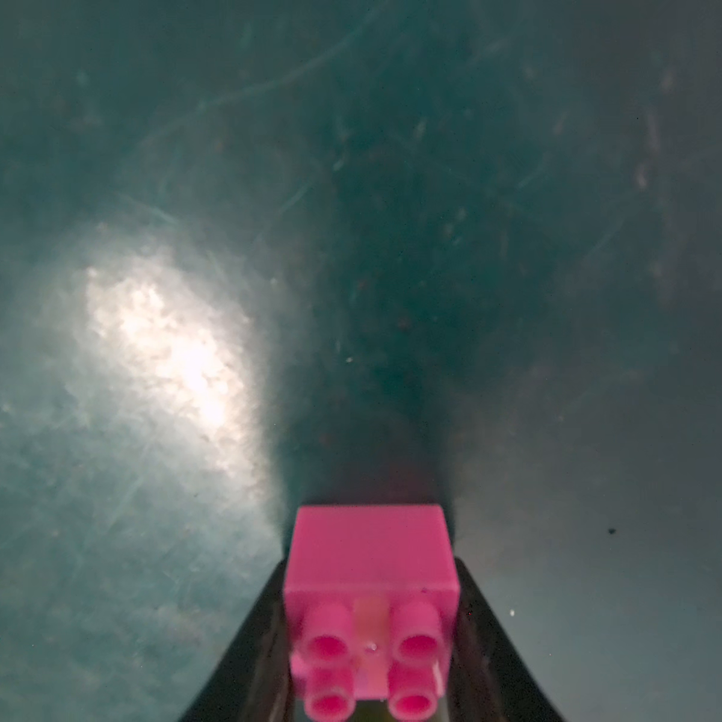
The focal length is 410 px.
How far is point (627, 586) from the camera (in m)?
0.10
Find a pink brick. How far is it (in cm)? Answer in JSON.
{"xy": [372, 577], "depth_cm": 7.4}
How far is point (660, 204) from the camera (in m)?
0.07
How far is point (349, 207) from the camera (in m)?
0.07
